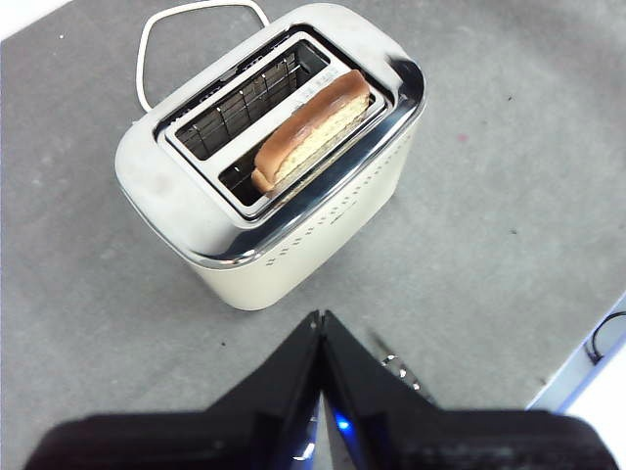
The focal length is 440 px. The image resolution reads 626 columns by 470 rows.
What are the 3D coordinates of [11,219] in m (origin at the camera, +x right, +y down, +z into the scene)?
(-0.359, -0.018, 0.517)

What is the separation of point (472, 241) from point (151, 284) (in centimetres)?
36.4

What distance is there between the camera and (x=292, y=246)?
0.358 metres

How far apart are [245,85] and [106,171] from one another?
0.855 ft

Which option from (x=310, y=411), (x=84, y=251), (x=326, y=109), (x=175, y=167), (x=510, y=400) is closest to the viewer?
(x=310, y=411)

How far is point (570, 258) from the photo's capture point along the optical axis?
502 millimetres

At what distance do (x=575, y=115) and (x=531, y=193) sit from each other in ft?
0.438

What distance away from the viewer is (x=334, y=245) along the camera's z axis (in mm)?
465

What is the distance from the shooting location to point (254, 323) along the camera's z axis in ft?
1.558

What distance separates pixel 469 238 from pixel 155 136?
35.1 centimetres

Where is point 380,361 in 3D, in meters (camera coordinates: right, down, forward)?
(0.063, 0.131, 0.462)

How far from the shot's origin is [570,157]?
0.548 meters

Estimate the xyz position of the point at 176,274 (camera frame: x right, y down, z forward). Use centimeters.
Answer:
(-16.0, 4.3, 49.4)

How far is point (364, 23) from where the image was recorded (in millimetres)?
388

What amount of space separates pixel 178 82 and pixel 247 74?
258mm

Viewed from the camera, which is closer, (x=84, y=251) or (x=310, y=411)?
(x=310, y=411)

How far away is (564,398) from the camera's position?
1.490 ft

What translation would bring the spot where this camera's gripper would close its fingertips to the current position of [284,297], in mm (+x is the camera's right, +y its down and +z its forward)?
(-40, 41, 353)

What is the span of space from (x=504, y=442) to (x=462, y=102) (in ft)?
1.915

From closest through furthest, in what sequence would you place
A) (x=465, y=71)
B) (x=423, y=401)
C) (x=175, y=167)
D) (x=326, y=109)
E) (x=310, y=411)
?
1. (x=423, y=401)
2. (x=310, y=411)
3. (x=326, y=109)
4. (x=175, y=167)
5. (x=465, y=71)

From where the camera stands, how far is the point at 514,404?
448 mm

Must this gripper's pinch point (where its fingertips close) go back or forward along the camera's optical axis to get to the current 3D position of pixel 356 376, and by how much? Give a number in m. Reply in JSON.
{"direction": "back", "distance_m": 0.042}

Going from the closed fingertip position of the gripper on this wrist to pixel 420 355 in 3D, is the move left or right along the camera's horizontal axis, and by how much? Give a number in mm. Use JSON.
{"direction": "right", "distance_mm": 104}

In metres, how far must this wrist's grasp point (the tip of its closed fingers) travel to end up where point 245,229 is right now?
0.196

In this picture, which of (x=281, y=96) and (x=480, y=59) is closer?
(x=281, y=96)

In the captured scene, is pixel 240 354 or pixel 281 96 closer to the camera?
pixel 281 96

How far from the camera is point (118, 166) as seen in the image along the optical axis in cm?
34.0
